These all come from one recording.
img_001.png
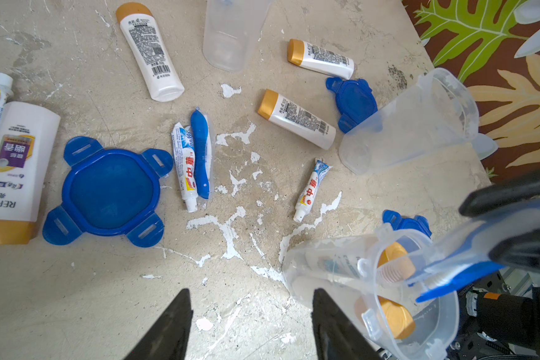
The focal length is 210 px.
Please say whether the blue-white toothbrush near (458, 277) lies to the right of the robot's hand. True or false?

true

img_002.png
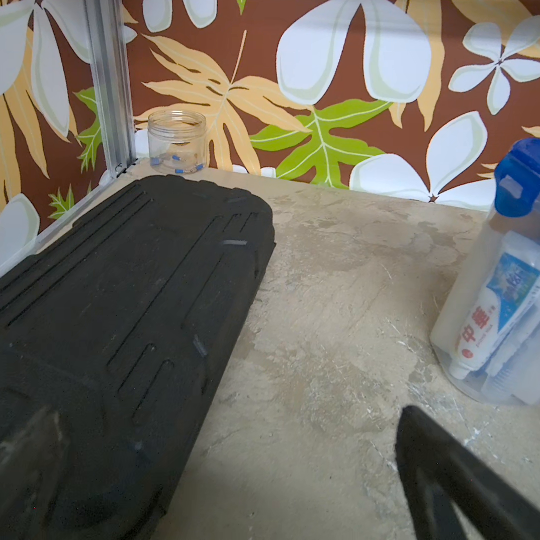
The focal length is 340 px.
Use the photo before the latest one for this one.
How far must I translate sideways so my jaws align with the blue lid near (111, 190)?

left by 14.6 cm

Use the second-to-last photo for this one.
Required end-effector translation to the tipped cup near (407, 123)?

right by 17.3 cm, up by 4.0 cm and forward by 17.5 cm

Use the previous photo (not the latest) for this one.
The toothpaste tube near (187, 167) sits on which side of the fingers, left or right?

left

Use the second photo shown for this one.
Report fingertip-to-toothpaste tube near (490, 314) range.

19.0 cm

